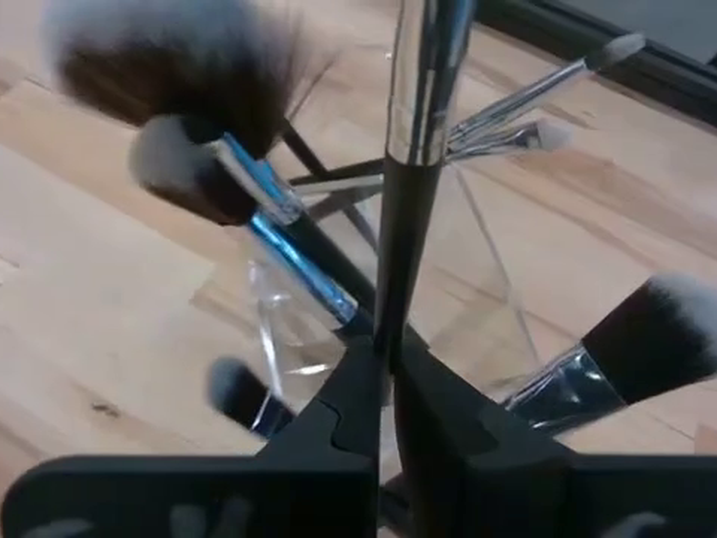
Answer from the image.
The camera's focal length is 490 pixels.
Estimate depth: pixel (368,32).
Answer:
29.3 centimeters.
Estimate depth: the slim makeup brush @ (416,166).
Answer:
7.0 centimeters.
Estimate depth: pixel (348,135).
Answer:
25.4 centimeters.
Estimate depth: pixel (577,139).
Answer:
27.1 centimeters.
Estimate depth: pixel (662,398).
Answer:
21.0 centimeters.
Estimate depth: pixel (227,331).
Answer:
20.0 centimeters.
